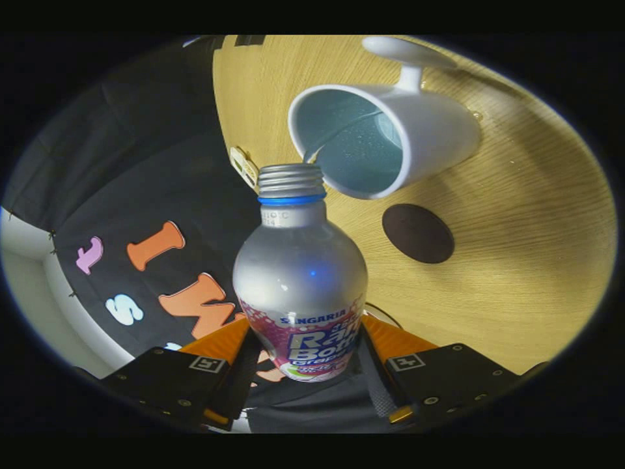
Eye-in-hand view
**What's the distance from my viewpoint to the surface at (x=190, y=215)?**
576 millimetres

**Which sits further from the lens, the surface at (x=160, y=304) or the surface at (x=414, y=255)?**
the surface at (x=160, y=304)

**Which sits in front relative to the camera, the surface at (x=243, y=346) or the surface at (x=396, y=275)?**
the surface at (x=243, y=346)

**What's the distance from my viewpoint to the surface at (x=443, y=258)?**
166 millimetres

**What's the z-distance of the surface at (x=167, y=213) from the camera?**
551 millimetres

**Calculate the distance from the surface at (x=167, y=213) to the surface at (x=443, y=258).**
691 millimetres

**Calculate the distance from the surface at (x=414, y=255) to the surface at (x=160, y=304).**
733 millimetres

